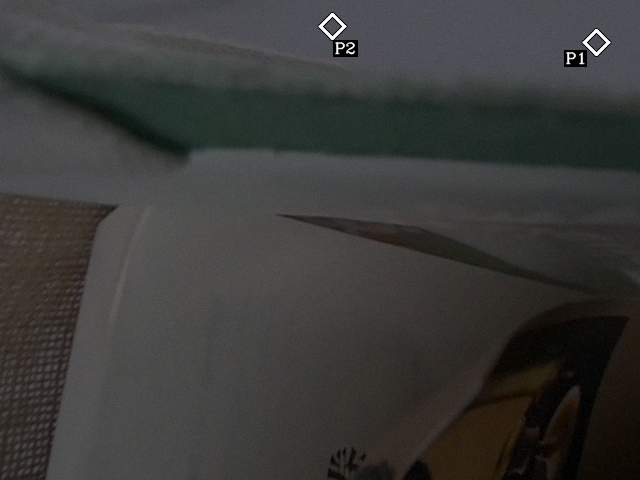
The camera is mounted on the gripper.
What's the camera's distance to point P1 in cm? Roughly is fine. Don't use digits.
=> twenty-seven centimetres
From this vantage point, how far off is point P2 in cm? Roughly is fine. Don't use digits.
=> thirty centimetres
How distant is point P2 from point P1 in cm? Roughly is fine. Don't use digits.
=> thirteen centimetres
